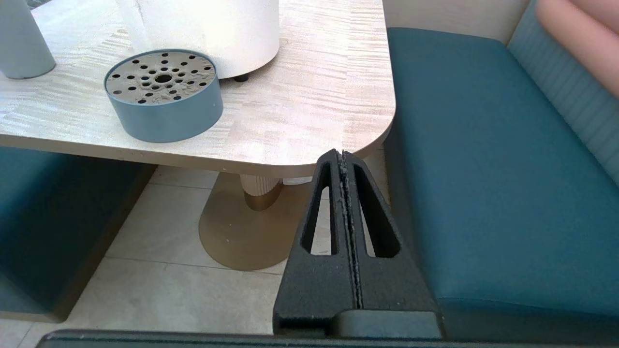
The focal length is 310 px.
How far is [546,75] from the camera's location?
1069 millimetres

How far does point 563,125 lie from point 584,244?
0.425 m

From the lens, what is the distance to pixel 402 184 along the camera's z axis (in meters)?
0.842

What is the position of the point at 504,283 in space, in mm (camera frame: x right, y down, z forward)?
(357, 201, 569)

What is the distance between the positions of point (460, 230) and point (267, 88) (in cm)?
49.0

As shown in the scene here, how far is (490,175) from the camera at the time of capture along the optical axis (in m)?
0.761

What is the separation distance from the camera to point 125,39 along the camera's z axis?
51.5cm

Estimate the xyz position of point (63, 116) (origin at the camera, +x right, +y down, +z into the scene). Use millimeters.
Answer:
(-296, -69, 371)

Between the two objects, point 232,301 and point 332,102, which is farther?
point 232,301

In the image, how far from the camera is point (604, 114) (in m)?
0.828

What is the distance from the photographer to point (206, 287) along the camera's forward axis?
3.196 feet

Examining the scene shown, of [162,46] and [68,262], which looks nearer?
[162,46]

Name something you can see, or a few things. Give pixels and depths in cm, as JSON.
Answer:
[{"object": "teal bench seat", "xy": [493, 159], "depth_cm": 79.9}]

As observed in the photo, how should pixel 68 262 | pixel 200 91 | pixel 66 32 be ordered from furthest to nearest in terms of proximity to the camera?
pixel 68 262, pixel 66 32, pixel 200 91

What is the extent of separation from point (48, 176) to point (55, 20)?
37.8 centimetres

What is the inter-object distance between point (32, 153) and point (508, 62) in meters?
1.502

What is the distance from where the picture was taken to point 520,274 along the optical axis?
585mm

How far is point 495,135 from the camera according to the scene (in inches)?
33.99
